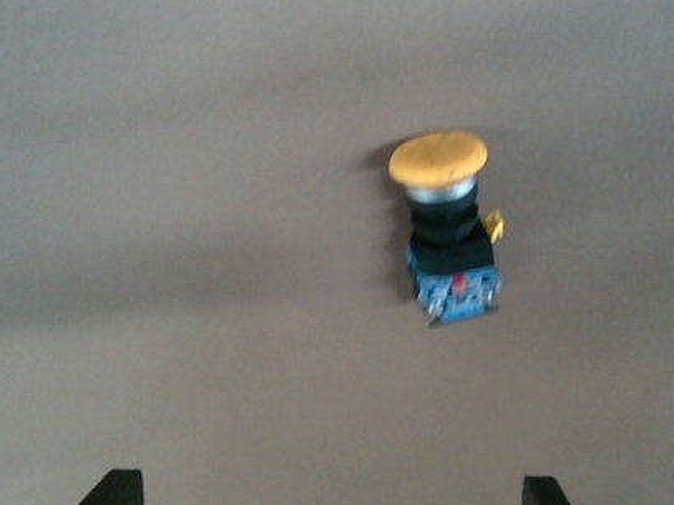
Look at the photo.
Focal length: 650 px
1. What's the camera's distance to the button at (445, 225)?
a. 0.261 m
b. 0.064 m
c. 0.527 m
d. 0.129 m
a. 0.261 m
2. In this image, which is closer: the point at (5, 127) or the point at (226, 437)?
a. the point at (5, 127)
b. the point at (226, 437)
a. the point at (5, 127)
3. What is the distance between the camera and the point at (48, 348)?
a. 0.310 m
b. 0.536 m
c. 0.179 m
a. 0.310 m
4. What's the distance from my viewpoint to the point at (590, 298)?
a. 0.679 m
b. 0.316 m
b. 0.316 m
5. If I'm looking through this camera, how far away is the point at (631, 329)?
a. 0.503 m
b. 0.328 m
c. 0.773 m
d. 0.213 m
b. 0.328 m
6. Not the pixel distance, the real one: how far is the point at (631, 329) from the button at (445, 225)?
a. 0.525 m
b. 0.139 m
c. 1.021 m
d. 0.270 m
b. 0.139 m
